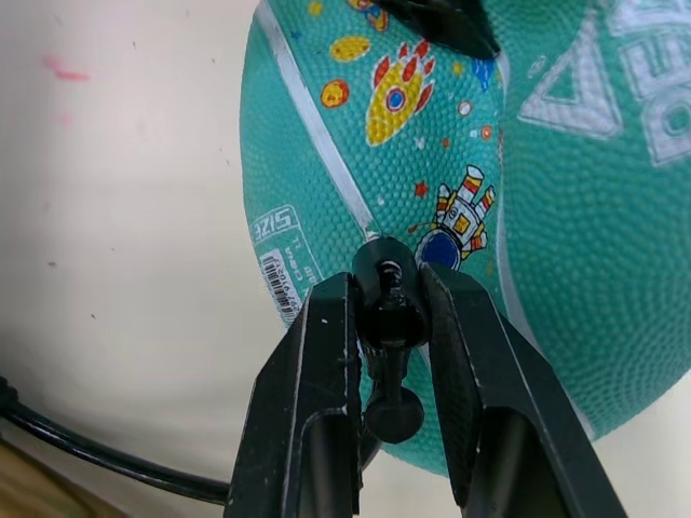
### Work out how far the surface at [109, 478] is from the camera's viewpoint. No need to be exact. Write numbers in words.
eighteen centimetres

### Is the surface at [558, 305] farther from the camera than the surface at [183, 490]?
no

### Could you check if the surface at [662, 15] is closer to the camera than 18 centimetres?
yes

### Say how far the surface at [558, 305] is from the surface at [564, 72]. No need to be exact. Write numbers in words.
five centimetres

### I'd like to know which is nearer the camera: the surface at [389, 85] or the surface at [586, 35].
the surface at [586, 35]

